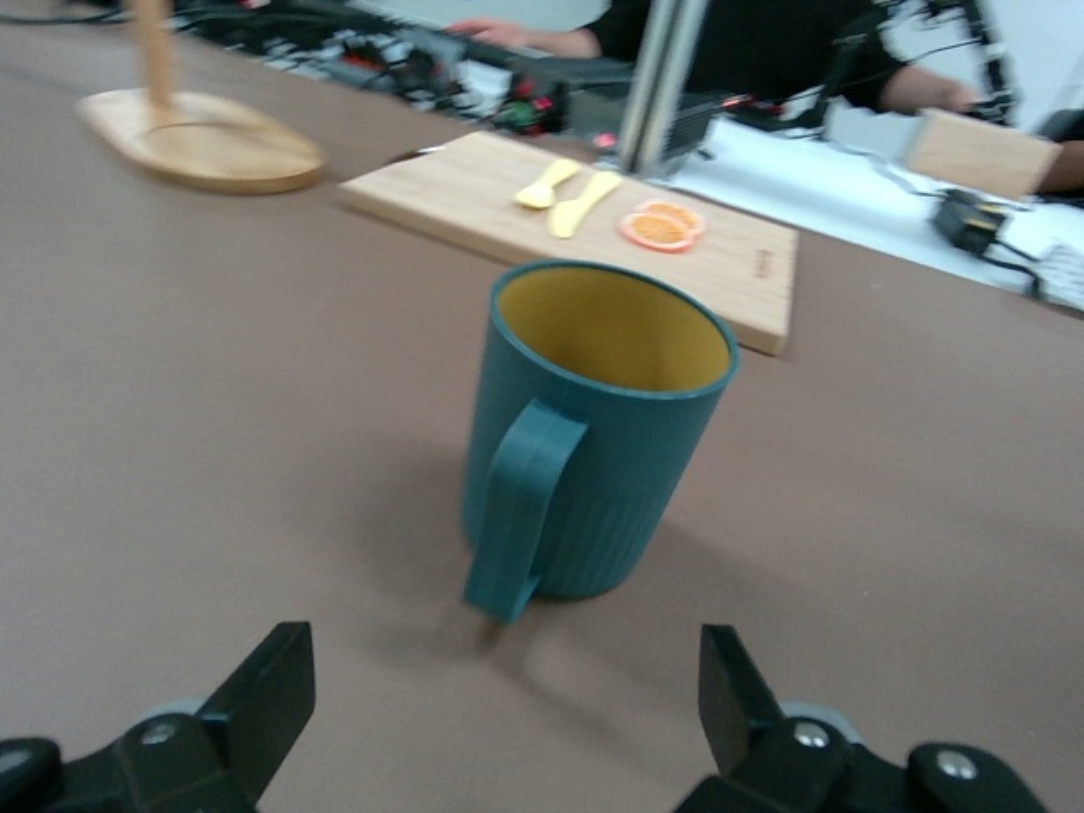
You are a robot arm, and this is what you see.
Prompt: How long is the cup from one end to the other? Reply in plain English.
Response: The overall length of the cup works out to 120 mm.

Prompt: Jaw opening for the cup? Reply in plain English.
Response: Width-wise, the cup comes in at 71 mm.

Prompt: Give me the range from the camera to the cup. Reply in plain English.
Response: From the viewpoint of this photo, the cup is 188 mm away.

